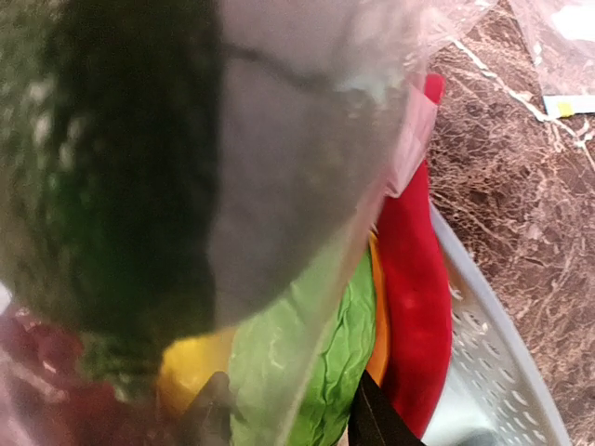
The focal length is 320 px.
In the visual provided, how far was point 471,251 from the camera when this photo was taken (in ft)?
0.537

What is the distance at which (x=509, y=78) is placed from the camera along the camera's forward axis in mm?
170

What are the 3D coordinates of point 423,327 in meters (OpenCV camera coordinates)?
(0.041, 0.032, 0.088)

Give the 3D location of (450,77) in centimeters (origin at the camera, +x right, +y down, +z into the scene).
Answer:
(10.4, -9.4, 17.3)

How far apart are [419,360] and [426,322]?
1.3 cm

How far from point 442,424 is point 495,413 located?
0.033 m

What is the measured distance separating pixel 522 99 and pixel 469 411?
20.8 centimetres

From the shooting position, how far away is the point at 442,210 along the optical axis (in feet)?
0.547

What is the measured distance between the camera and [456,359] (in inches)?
5.90

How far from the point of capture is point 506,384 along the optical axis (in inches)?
4.00

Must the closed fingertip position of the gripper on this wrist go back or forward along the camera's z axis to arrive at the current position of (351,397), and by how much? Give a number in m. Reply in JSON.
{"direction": "back", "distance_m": 0.019}

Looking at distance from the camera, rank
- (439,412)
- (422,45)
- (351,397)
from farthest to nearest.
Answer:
(422,45)
(439,412)
(351,397)

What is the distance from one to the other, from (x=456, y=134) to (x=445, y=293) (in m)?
0.122

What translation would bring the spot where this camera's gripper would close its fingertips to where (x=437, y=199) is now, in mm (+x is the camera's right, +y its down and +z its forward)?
(84, -66, 74)

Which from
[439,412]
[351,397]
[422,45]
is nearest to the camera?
[351,397]

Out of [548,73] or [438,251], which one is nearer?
[438,251]

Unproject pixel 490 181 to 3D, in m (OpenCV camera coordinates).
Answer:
(0.122, -0.026, 0.166)

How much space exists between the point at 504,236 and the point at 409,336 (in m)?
0.122

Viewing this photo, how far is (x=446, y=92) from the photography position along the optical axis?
17.2 centimetres

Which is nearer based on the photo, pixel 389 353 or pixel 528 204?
pixel 389 353

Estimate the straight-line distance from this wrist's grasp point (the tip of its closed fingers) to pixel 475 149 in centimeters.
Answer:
16.7

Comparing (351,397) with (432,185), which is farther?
(432,185)

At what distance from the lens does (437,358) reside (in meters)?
0.089

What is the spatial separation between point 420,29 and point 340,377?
0.210m

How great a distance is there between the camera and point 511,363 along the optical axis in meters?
0.088

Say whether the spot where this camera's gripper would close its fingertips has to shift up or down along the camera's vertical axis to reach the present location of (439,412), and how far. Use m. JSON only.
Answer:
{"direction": "down", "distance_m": 0.060}

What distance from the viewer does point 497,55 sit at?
0.172 metres
